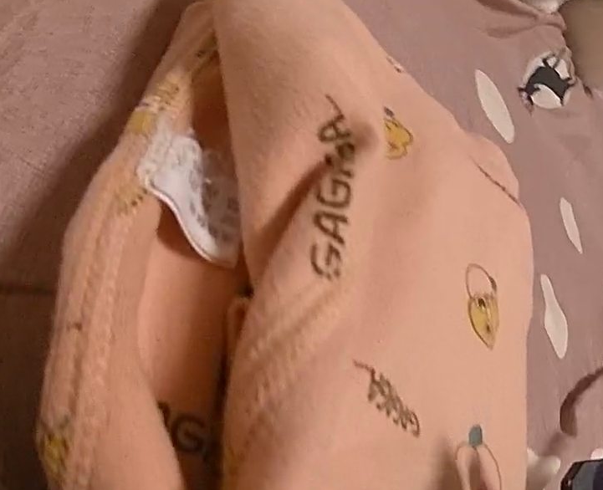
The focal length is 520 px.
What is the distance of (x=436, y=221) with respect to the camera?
0.137 metres

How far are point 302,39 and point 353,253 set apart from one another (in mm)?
45

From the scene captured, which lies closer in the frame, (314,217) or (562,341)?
(314,217)

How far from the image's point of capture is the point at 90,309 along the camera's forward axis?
2.75 inches

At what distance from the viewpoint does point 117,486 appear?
6.2cm

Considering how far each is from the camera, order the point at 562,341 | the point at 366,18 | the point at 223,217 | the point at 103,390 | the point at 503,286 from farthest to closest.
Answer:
the point at 562,341
the point at 366,18
the point at 503,286
the point at 223,217
the point at 103,390

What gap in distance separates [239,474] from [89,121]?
87 millimetres

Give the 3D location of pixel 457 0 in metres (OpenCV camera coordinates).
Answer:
(0.130, -0.225, 0.412)

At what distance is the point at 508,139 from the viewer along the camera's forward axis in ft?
1.313

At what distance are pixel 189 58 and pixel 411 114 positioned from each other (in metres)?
0.070

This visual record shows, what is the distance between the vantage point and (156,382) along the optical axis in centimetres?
7.8

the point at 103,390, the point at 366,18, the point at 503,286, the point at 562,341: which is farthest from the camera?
the point at 562,341

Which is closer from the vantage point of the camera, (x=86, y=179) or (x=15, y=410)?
(x=15, y=410)

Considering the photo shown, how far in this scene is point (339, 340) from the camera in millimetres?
83

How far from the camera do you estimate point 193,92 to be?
0.102m

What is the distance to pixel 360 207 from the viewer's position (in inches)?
3.54

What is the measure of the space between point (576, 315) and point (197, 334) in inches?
17.04

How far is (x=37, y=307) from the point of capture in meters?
0.091

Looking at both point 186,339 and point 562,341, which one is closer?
point 186,339

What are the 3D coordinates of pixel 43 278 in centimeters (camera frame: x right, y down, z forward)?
(-5.2, 0.5, 9.4)

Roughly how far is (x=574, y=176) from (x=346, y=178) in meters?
0.561

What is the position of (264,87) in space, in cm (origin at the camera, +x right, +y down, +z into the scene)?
(-0.7, -2.9, 9.3)

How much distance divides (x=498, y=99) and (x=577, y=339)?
22.7 centimetres
